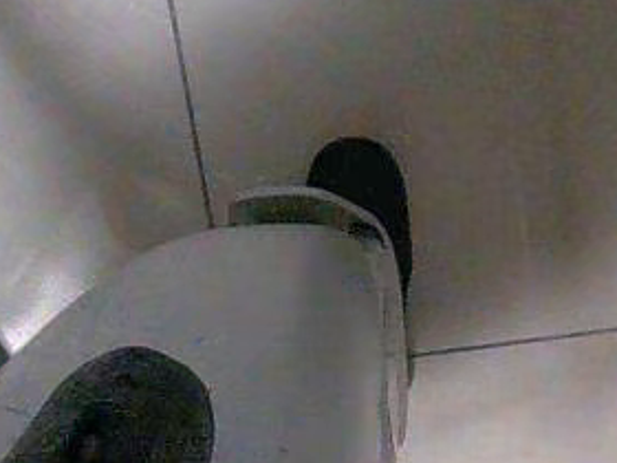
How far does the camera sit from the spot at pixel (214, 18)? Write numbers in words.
five hundred sixty millimetres
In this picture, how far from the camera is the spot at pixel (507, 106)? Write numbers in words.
five hundred forty-six millimetres
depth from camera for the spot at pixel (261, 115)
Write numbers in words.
five hundred seventy-two millimetres
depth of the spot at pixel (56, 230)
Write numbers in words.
five hundred ninety-four millimetres
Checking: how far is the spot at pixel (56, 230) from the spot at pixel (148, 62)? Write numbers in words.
one hundred twenty-two millimetres
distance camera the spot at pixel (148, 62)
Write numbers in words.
five hundred sixty-eight millimetres
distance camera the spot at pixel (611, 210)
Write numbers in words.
five hundred forty-nine millimetres
